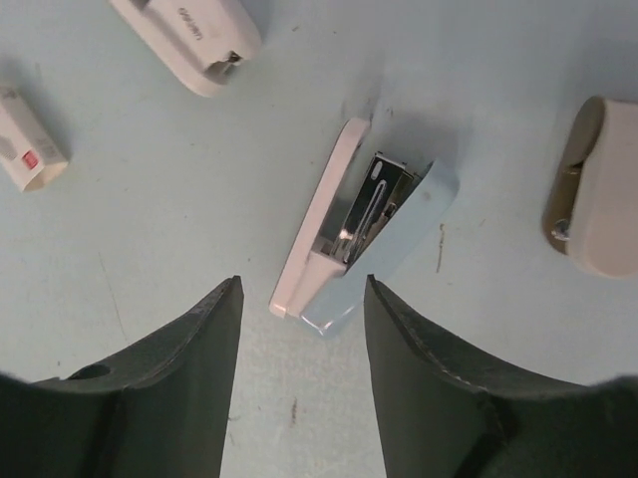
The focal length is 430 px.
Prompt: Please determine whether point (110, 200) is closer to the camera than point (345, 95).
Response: No

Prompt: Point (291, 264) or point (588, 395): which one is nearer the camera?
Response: Point (588, 395)

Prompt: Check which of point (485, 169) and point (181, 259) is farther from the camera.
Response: Point (181, 259)

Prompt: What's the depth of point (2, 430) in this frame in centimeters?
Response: 3cm

